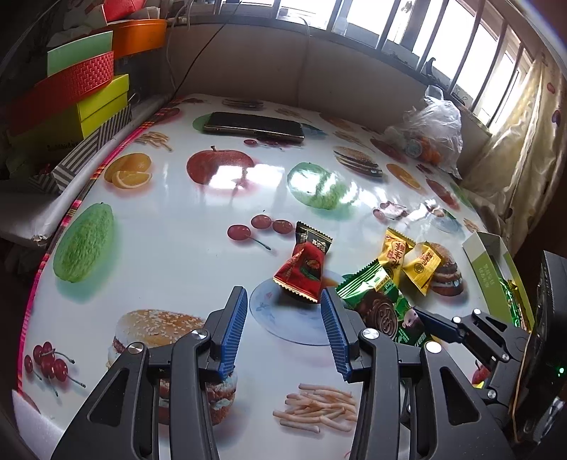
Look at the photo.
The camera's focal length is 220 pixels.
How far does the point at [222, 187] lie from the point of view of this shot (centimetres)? 22.1 centimetres
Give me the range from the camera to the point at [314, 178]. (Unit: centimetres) 26.8 centimetres
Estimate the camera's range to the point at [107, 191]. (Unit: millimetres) 180 millimetres
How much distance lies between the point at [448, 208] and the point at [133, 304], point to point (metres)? 0.495 metres
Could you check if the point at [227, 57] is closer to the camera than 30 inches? Yes
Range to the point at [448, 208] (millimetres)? 335 millimetres
